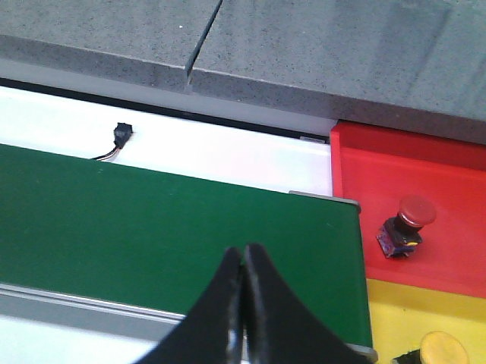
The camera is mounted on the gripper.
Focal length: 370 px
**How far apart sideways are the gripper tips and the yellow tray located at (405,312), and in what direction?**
16.9cm right

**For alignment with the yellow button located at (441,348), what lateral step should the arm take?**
15.5cm right

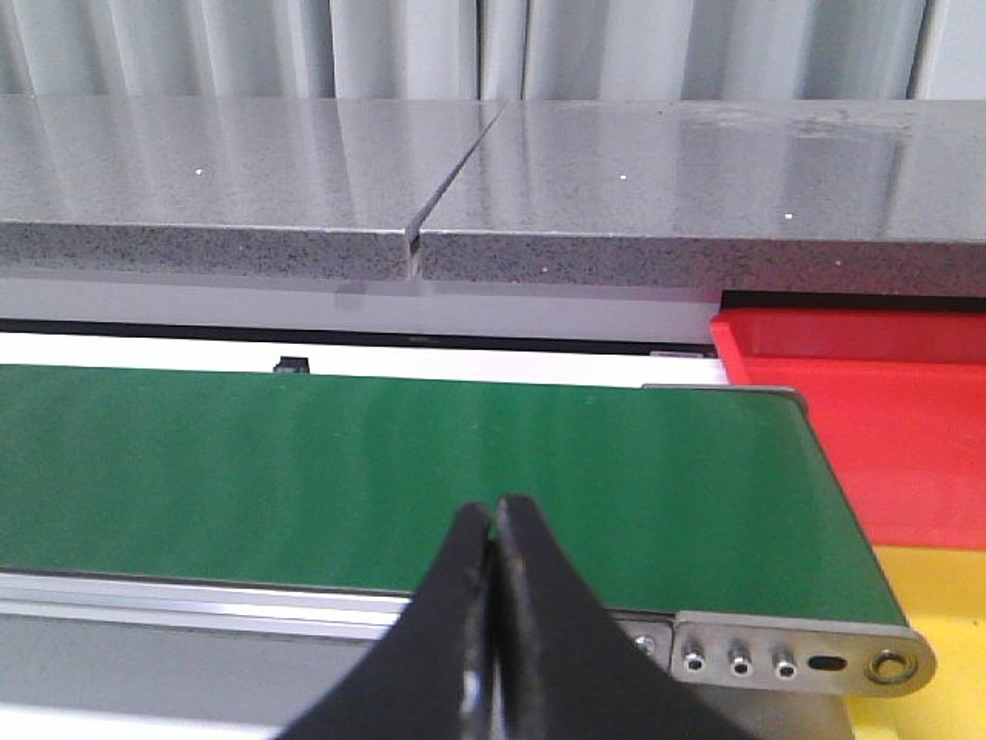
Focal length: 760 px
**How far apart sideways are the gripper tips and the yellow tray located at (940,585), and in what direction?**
19.1cm right

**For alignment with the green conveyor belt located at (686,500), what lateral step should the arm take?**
7.4cm right

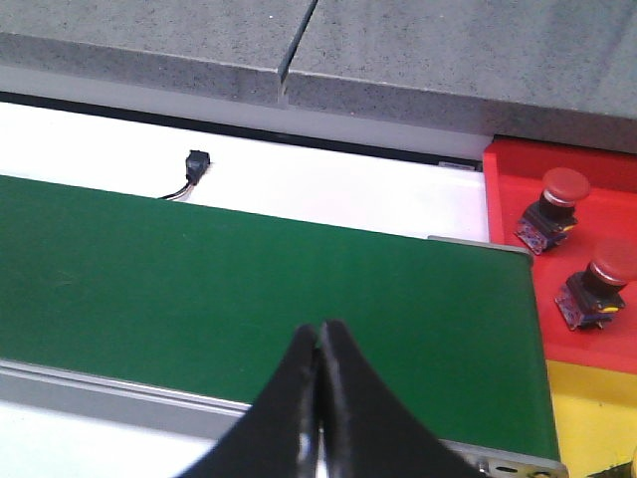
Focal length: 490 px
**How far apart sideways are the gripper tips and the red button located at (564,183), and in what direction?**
20.3cm right

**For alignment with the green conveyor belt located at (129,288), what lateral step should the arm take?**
13.1cm left

